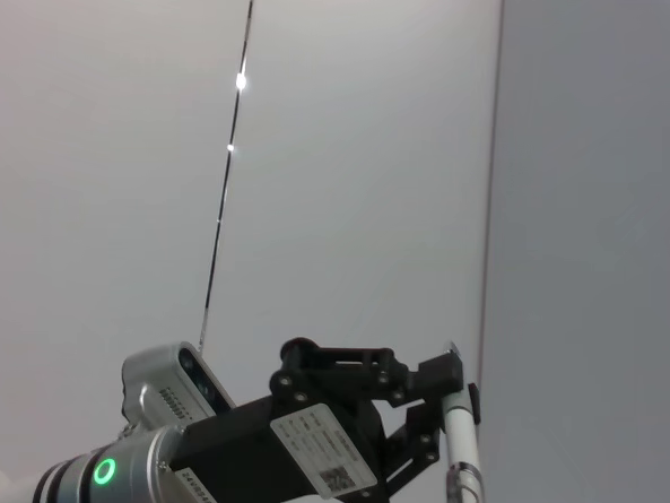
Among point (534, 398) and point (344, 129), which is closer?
point (534, 398)

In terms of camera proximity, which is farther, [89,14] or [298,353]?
[89,14]

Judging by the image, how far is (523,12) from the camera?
0.941m

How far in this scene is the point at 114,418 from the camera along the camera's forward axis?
753 millimetres

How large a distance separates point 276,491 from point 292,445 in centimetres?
2.8

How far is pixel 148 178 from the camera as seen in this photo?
0.810 m

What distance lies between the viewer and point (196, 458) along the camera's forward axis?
30.0 cm

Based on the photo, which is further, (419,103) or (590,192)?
(419,103)

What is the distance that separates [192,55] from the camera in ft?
2.803

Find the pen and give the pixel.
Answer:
(460, 450)

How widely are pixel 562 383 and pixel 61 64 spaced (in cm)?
67.0

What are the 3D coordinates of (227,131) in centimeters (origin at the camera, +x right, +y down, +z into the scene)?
(-13.3, -14.9, 85.0)

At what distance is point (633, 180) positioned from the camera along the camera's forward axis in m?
0.697

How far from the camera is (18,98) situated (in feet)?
2.573

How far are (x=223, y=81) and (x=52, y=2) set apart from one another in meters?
0.214

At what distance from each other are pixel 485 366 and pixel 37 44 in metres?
0.662

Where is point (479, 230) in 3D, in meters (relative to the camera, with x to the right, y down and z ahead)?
(0.194, -0.029, 0.921)

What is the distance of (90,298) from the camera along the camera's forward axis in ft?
2.515
